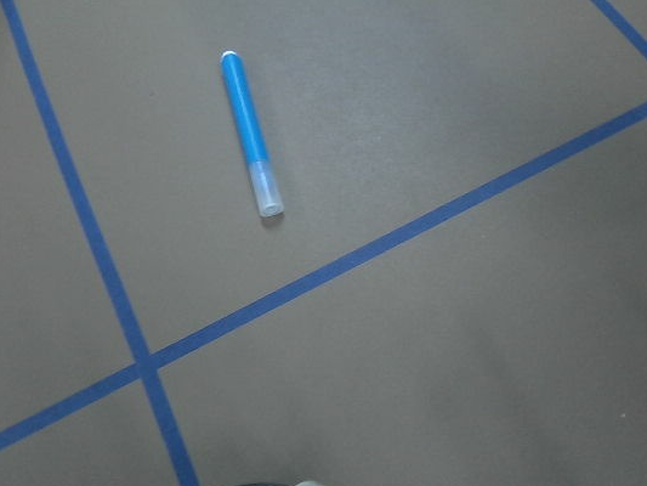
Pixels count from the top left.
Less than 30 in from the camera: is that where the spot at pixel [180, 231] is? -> yes
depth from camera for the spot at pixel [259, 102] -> 40.7 cm
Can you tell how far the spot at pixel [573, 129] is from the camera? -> 37.3 cm
